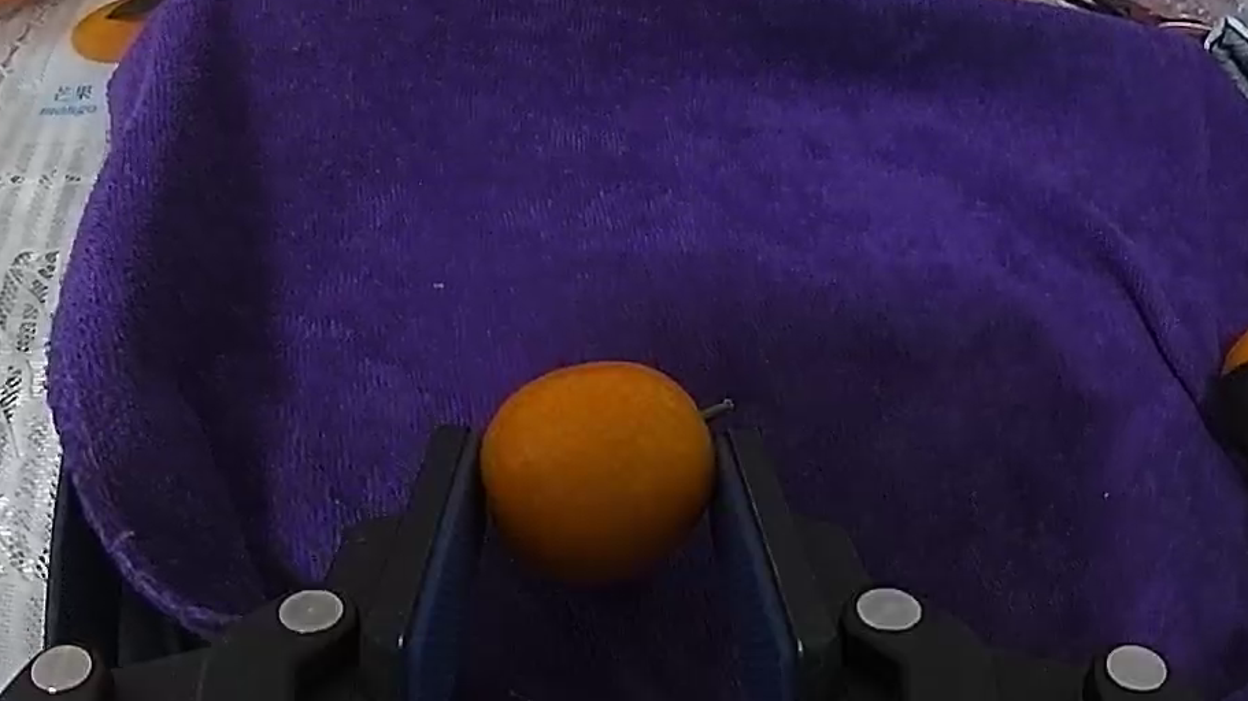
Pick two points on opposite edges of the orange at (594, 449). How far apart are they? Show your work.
Actual size ≈ 3.0 cm
Edges: (576, 365), (623, 578)
Size in pixels = √((623 − 576)² + (578 − 365)²) = 218 px
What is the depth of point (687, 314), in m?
0.167
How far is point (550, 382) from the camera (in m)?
0.113
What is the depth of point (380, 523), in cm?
9.4
